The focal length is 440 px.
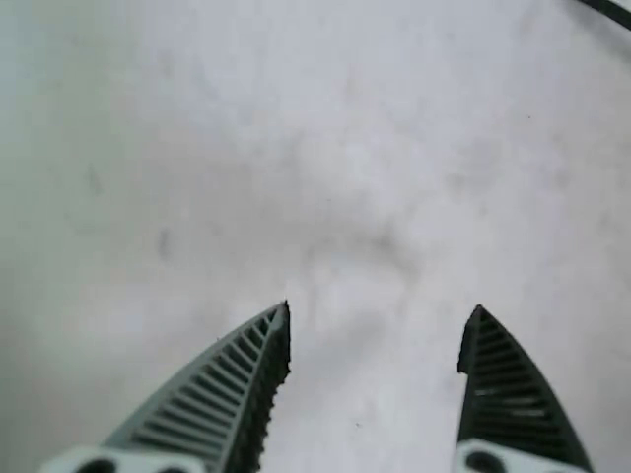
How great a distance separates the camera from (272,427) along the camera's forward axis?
0.518 ft

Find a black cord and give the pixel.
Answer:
(606,9)

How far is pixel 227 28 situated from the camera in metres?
0.148

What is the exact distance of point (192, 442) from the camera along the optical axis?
0.268ft

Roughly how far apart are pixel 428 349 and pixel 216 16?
13.2cm

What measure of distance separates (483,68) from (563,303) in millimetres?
82

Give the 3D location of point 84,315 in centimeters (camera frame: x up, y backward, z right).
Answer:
(-2.8, -15.8, -8.2)

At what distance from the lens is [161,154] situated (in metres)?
0.152

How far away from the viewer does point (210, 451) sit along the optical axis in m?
0.080

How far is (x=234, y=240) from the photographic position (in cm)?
15.3

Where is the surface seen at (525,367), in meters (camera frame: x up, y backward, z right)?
(-0.029, -0.099, 0.046)

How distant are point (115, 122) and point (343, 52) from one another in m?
0.080

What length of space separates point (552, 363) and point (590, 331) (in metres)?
0.016

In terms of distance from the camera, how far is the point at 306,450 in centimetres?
15.8

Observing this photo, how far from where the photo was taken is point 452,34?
0.145 m
